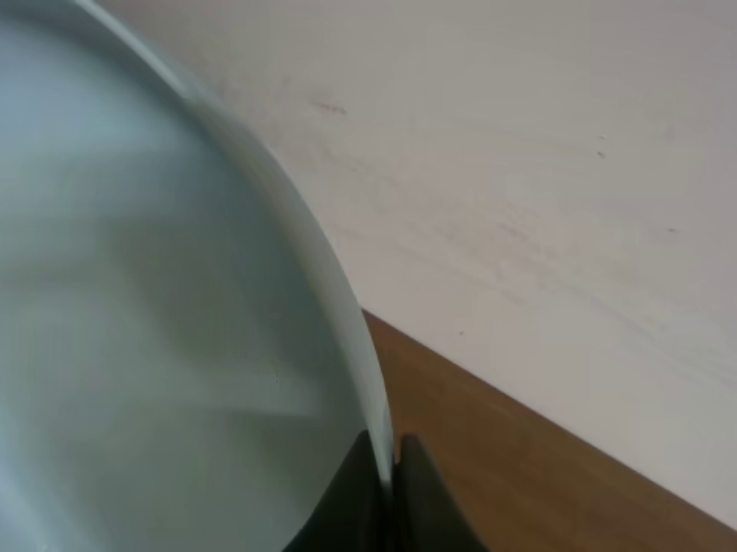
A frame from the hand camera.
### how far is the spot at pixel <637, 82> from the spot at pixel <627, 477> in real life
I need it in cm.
About 32.4 centimetres.

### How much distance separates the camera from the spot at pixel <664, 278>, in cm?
About 35.1 centimetres.

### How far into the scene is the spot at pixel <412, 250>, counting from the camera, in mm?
About 443 millimetres.

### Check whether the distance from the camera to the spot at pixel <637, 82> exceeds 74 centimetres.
Nope.

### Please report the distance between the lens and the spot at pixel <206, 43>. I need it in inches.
About 17.9 inches.

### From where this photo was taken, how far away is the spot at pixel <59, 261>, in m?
About 0.109 metres.

